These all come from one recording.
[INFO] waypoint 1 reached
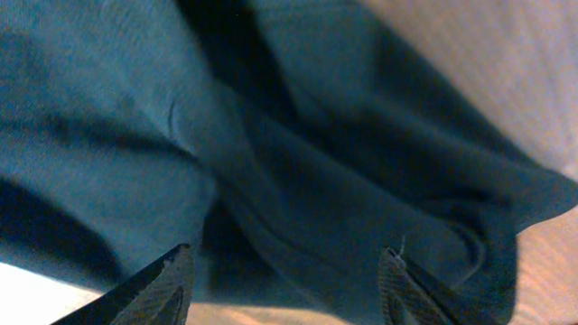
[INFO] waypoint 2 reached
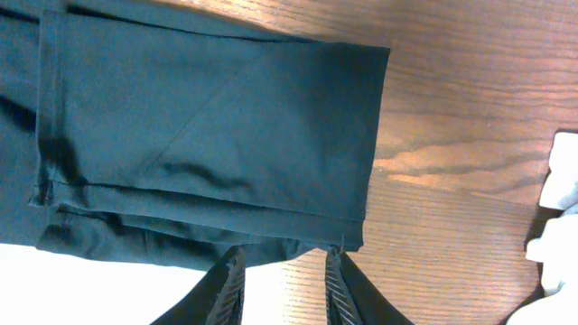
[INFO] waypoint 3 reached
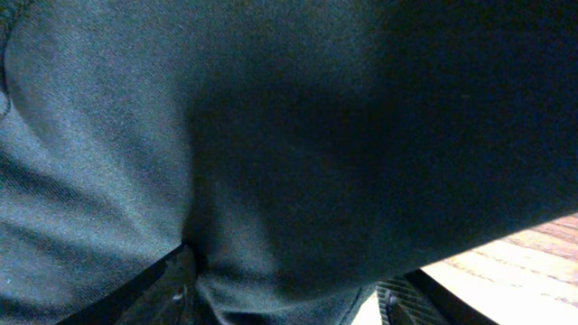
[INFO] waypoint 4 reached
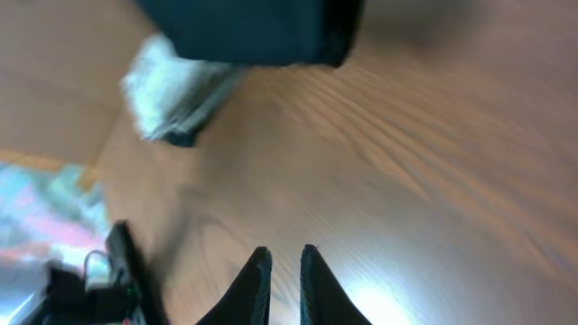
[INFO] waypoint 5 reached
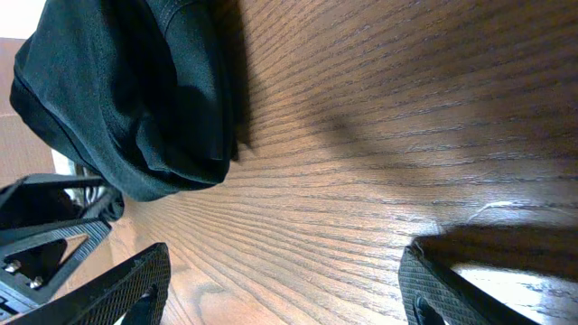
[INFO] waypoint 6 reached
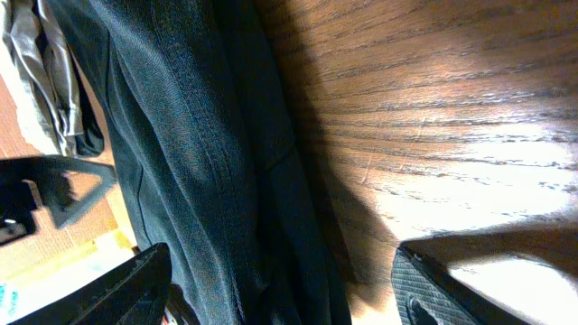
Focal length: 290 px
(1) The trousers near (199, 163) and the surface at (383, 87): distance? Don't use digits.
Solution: six centimetres
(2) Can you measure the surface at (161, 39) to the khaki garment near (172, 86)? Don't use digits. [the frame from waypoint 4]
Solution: thirteen centimetres
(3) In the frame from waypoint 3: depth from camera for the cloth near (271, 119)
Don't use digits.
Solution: eight centimetres
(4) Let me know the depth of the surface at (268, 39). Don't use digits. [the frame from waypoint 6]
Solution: eleven centimetres
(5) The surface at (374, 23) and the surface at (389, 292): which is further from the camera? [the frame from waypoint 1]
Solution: the surface at (374, 23)
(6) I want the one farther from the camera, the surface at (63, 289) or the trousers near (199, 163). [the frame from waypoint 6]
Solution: the surface at (63, 289)
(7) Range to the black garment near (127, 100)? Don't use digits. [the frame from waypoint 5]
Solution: fourteen centimetres
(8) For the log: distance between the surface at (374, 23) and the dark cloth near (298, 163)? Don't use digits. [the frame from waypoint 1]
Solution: seven centimetres
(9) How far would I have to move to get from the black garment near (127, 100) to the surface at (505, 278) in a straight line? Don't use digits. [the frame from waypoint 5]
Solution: sixteen centimetres
